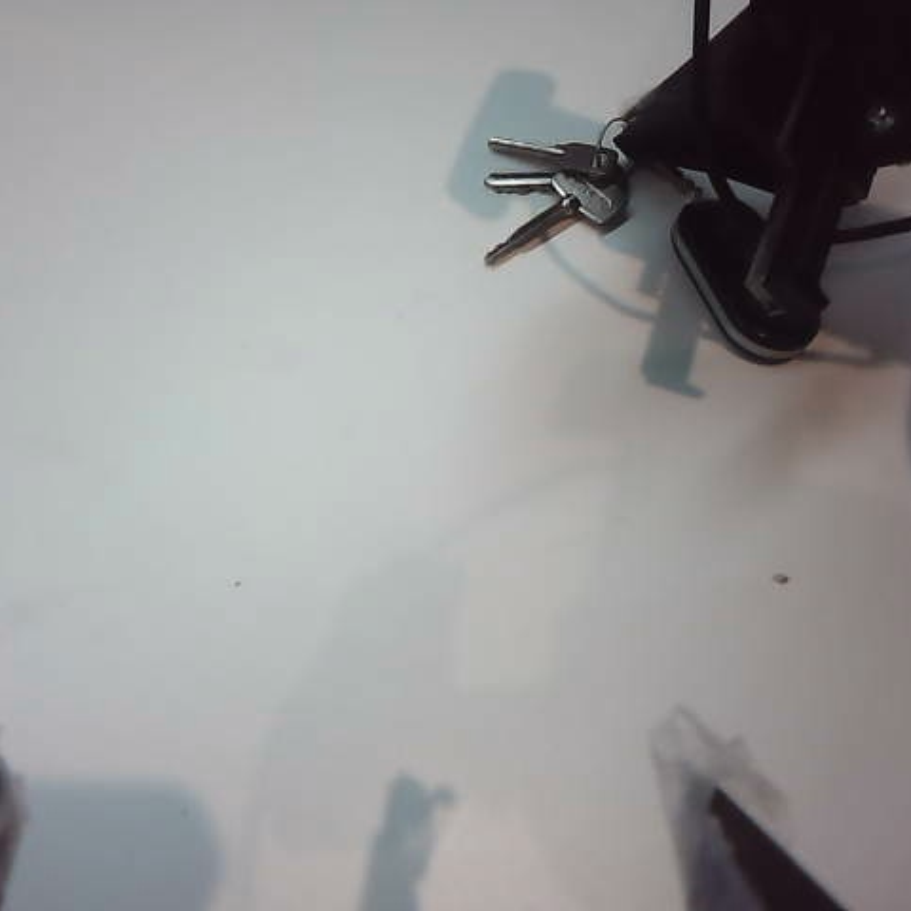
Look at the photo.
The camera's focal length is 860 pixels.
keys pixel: (560, 190)
